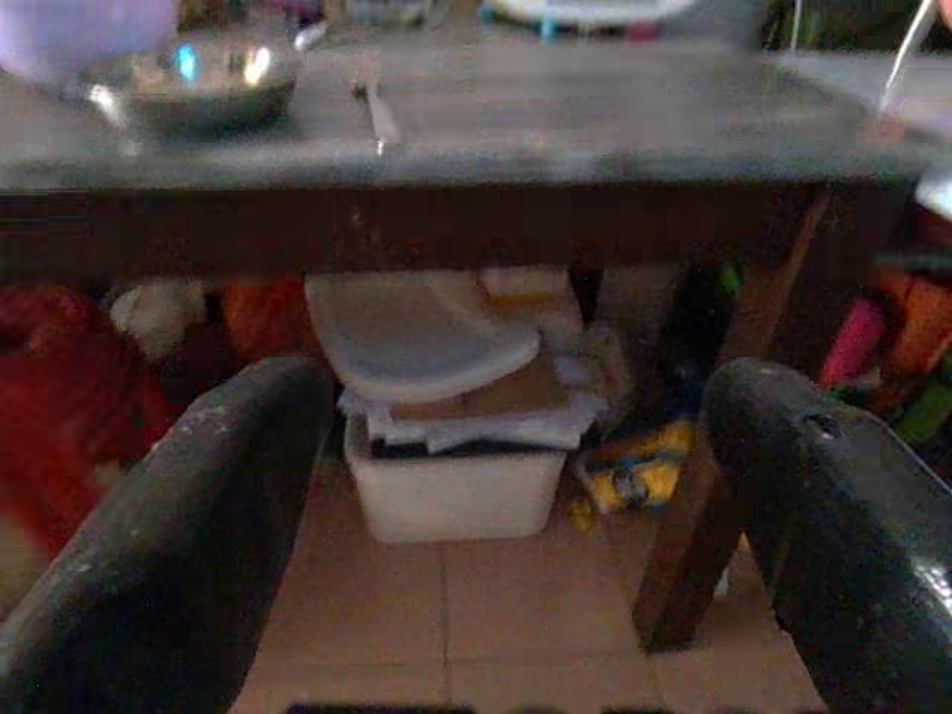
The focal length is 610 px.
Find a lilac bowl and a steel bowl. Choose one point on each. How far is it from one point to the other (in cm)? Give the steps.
Lilac bowl: pixel (51, 37), depth ~ 38.2 cm
Steel bowl: pixel (194, 67), depth ~ 41.3 cm
Difference in the image plane ~ 7.5 cm
Depth difference = 41.3 - 38.2 = 3.1 cm
Total distance = sqrt(difference in the image plane**2 + depth difference**2) = sqrt(7.5**2 + 3.1**2) = 8.1 cm
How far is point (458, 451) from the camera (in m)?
0.841
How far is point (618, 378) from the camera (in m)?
0.935
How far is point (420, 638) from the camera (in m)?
0.838
